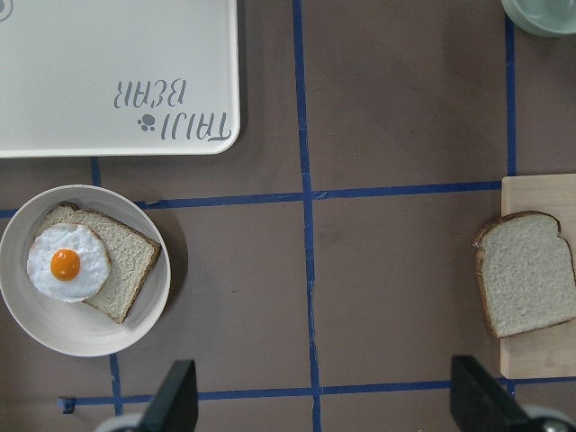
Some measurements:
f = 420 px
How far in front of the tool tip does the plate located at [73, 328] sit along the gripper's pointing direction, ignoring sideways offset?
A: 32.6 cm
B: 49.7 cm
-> A: 32.6 cm
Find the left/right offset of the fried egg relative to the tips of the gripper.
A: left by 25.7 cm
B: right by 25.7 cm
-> A: left by 25.7 cm
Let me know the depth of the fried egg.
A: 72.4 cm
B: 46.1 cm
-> B: 46.1 cm
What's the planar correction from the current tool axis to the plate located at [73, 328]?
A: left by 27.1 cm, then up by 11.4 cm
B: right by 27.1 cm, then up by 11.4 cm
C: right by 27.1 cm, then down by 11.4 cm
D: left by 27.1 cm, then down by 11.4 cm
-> D: left by 27.1 cm, then down by 11.4 cm
